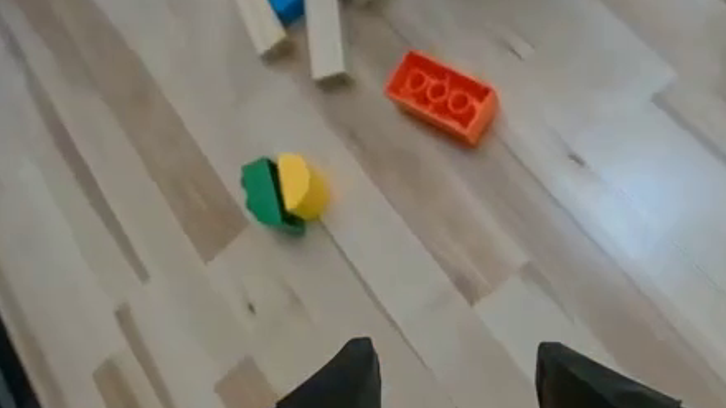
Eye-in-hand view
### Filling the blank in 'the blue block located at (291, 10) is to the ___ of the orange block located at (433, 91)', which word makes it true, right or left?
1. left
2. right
1. left

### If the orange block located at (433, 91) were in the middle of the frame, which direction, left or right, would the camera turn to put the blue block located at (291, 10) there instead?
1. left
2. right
1. left

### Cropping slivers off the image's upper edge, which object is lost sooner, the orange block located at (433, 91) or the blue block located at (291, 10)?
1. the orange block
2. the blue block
2. the blue block

